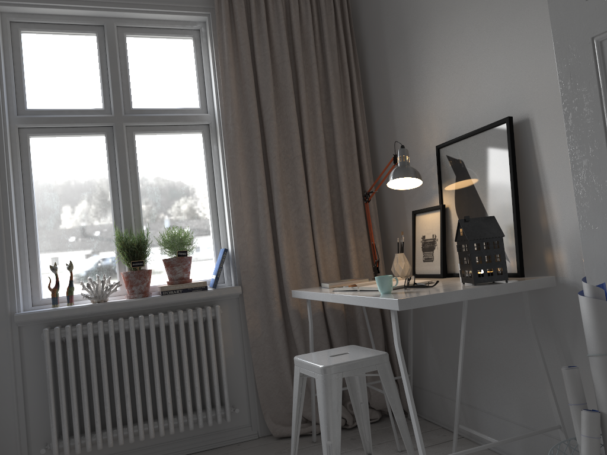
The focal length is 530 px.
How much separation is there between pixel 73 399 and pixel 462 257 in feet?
6.13

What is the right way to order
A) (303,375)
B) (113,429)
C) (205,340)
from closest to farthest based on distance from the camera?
(303,375), (113,429), (205,340)

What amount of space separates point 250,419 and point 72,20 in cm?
234

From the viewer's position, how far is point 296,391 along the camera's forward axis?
216 centimetres

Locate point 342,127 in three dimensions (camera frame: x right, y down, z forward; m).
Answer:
(0.23, -0.57, 3.05)

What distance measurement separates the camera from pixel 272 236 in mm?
2844

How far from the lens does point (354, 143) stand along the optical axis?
306 cm

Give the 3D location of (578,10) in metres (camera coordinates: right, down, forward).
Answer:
(0.82, -0.64, 1.57)

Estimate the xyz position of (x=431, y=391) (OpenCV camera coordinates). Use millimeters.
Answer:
(675, 875, 2776)

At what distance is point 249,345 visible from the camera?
2.86 metres

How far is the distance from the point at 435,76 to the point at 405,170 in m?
0.51

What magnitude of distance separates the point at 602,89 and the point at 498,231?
0.56m

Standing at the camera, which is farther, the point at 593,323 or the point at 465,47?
the point at 465,47

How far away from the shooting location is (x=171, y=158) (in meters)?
2.95

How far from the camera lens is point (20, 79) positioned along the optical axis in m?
2.71

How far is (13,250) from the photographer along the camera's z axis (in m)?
2.54

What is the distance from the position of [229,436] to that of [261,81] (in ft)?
6.31

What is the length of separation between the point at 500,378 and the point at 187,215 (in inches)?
70.7

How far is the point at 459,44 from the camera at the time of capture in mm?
2330

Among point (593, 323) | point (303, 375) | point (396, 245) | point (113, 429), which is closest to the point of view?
point (593, 323)

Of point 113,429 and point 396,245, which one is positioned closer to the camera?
point 113,429

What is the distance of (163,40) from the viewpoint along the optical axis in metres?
2.99

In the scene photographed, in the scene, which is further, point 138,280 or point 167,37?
point 167,37
